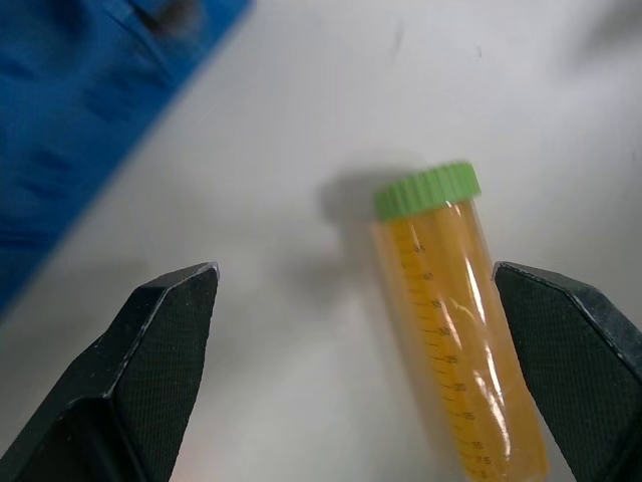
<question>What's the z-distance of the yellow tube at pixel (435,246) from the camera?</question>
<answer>Maybe 0.124 meters.</answer>
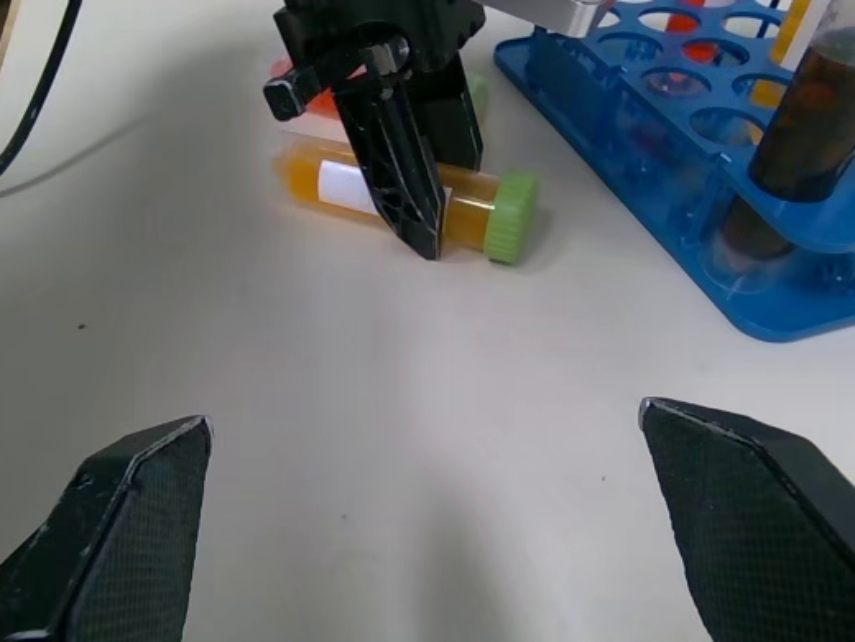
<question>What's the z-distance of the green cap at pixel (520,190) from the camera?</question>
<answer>Maybe 0.243 meters.</answer>
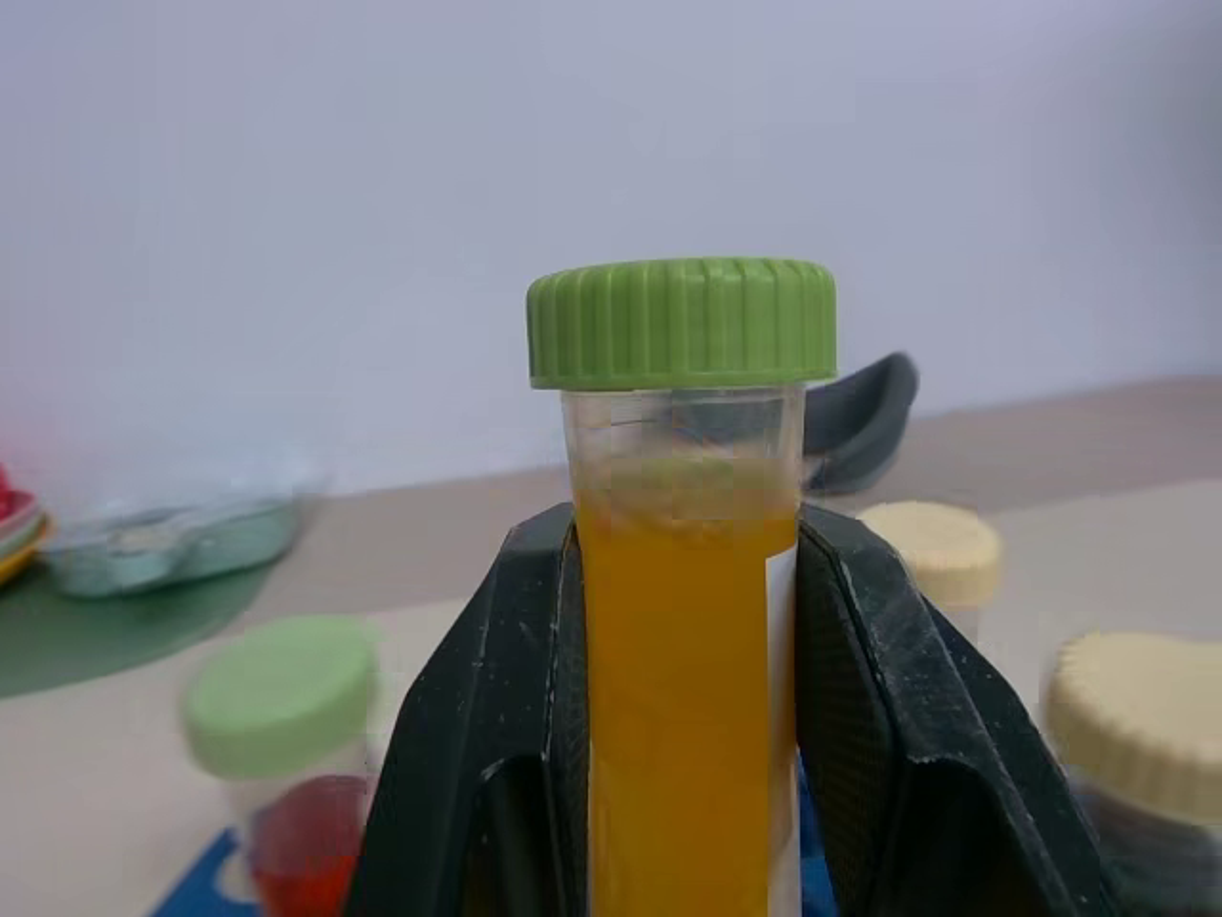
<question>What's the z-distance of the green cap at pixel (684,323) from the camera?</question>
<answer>Maybe 0.068 meters.</answer>
